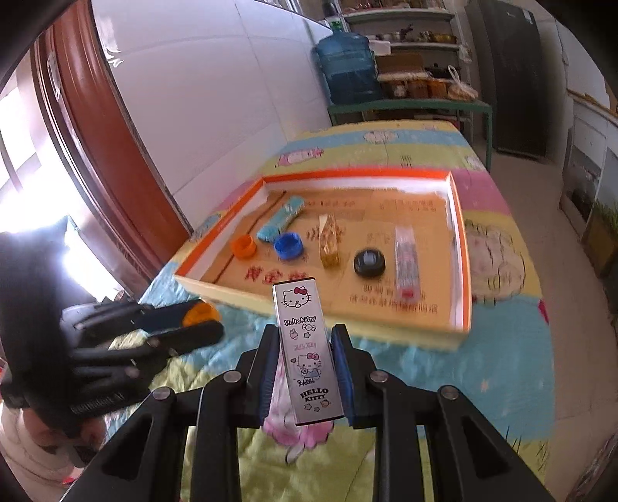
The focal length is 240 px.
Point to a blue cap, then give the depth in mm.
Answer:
(289, 245), 265 mm

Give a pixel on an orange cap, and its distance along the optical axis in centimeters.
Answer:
[243,246], 29.2 centimeters

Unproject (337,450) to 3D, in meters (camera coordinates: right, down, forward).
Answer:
(0.020, 0.119, 0.122)

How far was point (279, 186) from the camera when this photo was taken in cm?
37.7

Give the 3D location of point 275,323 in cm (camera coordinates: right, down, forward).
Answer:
(-2.8, 4.7, 20.8)

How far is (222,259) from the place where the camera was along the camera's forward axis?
11.63 inches

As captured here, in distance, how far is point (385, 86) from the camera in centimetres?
84.0

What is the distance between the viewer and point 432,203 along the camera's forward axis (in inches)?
10.18

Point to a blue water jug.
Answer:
[348, 66]

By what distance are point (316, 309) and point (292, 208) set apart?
0.205 metres

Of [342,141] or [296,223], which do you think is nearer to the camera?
[296,223]

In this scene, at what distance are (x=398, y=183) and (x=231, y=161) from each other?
0.362 metres

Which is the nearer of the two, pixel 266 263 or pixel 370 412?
pixel 370 412

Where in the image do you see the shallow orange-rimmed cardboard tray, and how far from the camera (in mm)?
(460, 239), 185 mm

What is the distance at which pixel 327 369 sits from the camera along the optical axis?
10.5 cm

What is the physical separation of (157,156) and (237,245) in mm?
228

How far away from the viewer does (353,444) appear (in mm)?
122

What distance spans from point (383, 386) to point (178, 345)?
116 mm

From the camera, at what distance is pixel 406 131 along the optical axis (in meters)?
0.489

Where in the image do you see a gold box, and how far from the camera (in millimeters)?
(329, 241), 240 millimeters

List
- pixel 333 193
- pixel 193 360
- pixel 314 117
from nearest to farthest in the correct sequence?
pixel 193 360
pixel 333 193
pixel 314 117

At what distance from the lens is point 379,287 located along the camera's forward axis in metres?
0.202

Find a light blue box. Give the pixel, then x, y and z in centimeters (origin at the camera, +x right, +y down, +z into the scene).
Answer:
(281, 218), at (-3.1, -6.4, 29.2)
